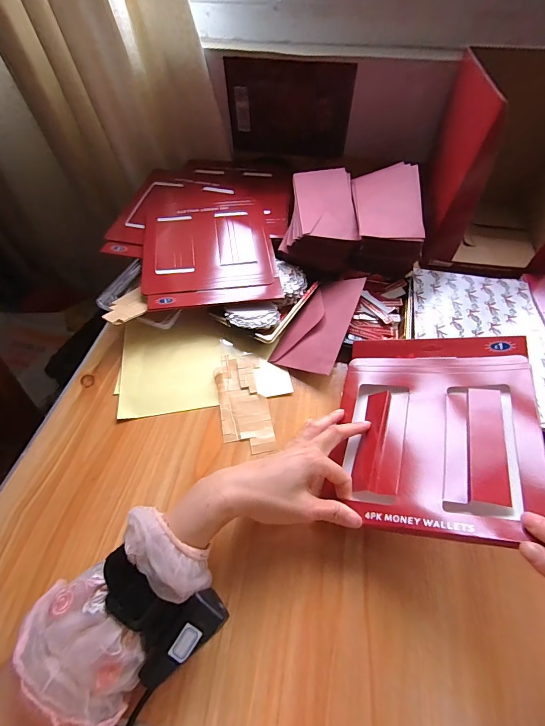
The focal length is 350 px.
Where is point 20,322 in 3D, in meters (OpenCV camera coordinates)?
(-0.766, -0.125, 1.049)

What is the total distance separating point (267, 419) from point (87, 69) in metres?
0.667

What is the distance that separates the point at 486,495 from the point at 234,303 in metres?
0.378

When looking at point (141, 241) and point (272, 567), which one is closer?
point (272, 567)

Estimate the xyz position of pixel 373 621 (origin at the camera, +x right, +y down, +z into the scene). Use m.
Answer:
(0.091, 0.232, 0.310)

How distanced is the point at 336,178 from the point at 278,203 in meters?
0.109

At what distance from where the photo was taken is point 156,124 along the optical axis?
0.675m

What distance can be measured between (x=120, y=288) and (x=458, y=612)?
56.3 centimetres

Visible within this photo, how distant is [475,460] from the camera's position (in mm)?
317

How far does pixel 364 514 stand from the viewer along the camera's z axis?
0.327m

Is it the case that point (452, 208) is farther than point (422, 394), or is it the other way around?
point (452, 208)

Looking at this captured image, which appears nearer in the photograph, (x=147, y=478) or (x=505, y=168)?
(x=147, y=478)

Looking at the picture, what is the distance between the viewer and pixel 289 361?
469 mm

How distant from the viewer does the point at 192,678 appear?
0.285m

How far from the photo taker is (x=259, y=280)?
1.746 feet

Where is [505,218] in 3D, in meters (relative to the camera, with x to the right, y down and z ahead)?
(0.500, -0.311, 0.741)

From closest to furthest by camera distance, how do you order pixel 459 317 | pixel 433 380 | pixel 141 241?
pixel 433 380, pixel 459 317, pixel 141 241

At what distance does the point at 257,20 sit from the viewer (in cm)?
61.5

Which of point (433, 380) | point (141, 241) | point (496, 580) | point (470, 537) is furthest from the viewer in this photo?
point (141, 241)

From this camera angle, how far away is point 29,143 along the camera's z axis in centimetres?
77.2

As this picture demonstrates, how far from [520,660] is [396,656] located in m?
0.105

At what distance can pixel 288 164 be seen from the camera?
29.28 inches

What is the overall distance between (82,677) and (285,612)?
16.2 centimetres
